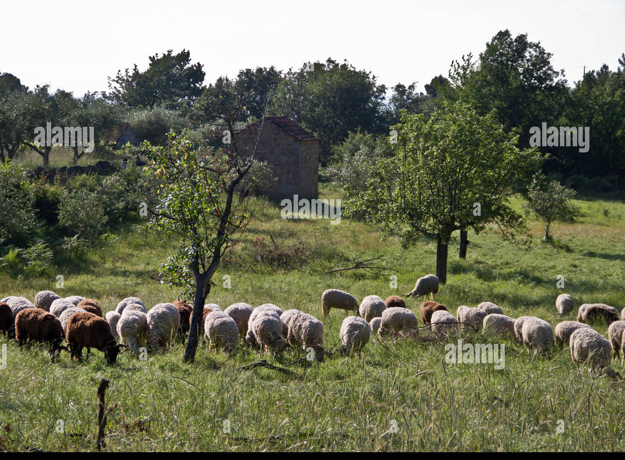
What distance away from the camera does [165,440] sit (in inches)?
191

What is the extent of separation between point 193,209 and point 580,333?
775 centimetres

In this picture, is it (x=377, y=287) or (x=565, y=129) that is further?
(x=565, y=129)

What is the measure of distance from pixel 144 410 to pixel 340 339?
591 centimetres

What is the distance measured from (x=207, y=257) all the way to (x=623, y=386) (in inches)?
277

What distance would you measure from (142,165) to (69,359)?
99.9 feet

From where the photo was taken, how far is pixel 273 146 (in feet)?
138

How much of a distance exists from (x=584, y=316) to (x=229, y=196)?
1120cm

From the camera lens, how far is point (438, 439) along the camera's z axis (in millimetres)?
4644

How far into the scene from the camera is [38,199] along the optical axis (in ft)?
91.3

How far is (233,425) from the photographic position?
5.33 m

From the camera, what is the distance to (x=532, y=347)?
37.2ft

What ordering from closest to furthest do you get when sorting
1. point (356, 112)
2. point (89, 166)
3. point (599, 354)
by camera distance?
point (599, 354)
point (89, 166)
point (356, 112)

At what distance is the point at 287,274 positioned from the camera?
72.0ft

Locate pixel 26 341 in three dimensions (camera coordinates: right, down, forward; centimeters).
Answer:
(-560, 218, 1051)

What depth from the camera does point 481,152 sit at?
20.6 m

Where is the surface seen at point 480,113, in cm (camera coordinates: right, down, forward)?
(1813, -1262, 5839)

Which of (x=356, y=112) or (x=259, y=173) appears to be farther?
(x=356, y=112)

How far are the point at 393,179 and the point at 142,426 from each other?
19.3m

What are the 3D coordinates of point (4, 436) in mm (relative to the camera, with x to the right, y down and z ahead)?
(-2832, 1895, 4912)

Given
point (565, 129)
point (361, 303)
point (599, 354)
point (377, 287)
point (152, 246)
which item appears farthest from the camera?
point (565, 129)

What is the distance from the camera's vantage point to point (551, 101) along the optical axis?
59.6 m

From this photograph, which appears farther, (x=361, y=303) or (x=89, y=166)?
(x=89, y=166)
